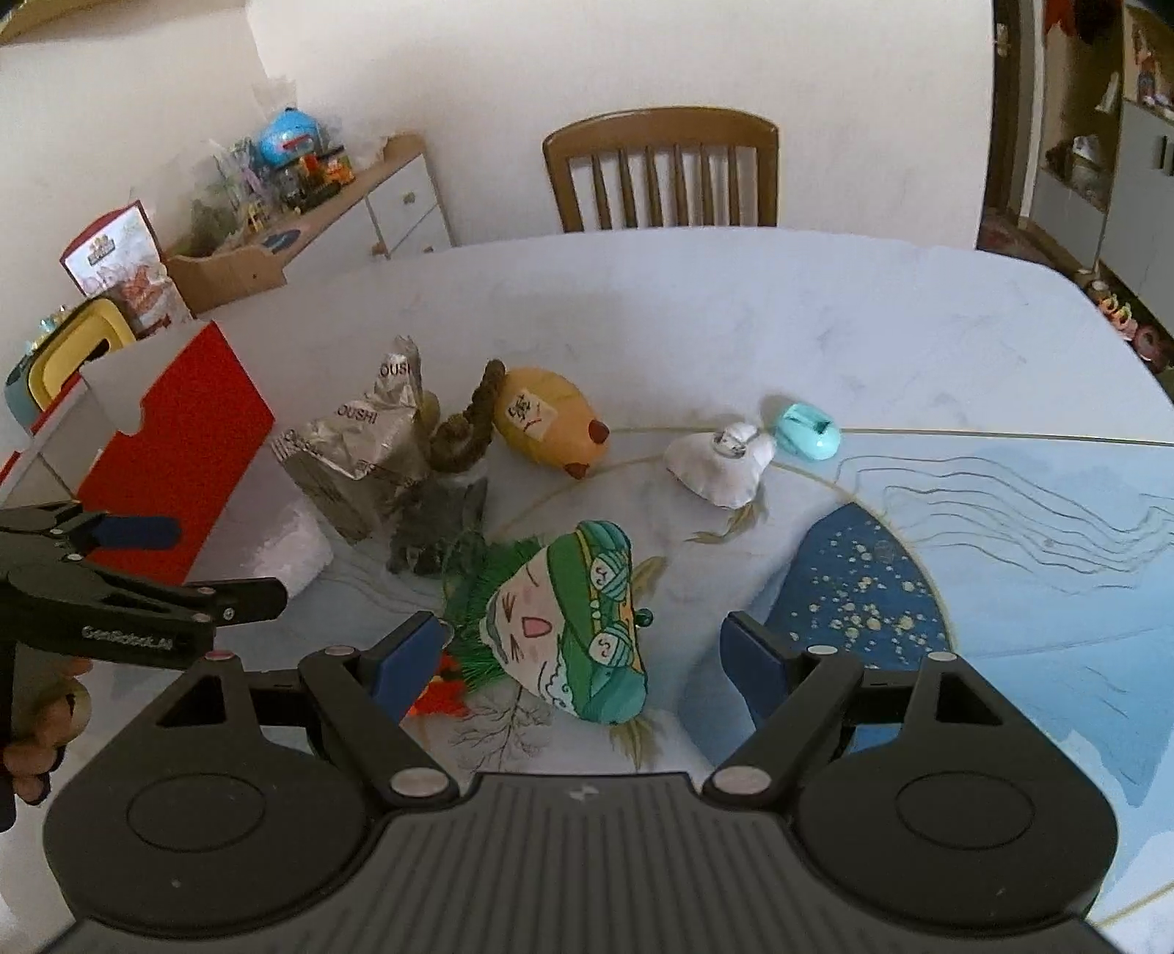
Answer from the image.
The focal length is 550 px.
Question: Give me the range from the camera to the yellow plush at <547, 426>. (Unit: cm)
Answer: Roughly 27.9 centimetres.

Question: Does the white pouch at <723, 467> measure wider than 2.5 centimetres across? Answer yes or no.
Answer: Yes.

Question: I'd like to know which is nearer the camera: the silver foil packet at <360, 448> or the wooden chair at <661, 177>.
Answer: The silver foil packet.

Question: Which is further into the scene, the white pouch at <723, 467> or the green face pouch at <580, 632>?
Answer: The white pouch.

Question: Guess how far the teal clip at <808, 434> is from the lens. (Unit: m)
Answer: Roughly 0.274 metres.

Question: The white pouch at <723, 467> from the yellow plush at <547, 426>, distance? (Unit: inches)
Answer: Roughly 3.6 inches.

